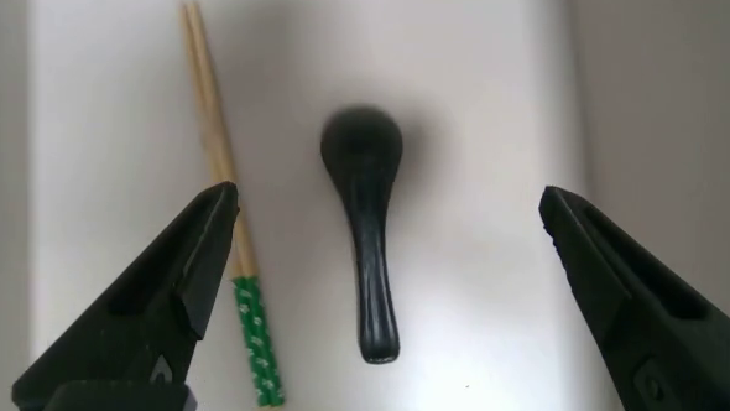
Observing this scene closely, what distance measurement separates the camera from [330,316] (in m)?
0.249

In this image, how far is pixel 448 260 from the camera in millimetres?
253

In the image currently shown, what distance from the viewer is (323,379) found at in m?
0.248

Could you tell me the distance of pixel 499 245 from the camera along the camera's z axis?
25.1cm

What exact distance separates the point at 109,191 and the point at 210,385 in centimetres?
13.1

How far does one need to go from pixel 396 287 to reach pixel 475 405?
86mm

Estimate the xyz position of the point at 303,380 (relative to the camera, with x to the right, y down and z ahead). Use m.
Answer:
(-0.037, 0.107, 0.247)

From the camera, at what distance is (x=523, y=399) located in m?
0.244

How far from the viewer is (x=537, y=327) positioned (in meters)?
0.250

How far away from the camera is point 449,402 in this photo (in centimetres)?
24.6

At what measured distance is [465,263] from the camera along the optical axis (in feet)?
0.831

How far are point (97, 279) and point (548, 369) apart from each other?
27.6cm

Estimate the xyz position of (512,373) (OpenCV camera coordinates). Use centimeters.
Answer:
(9.0, 10.3, 24.7)

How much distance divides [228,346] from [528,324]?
0.609 ft
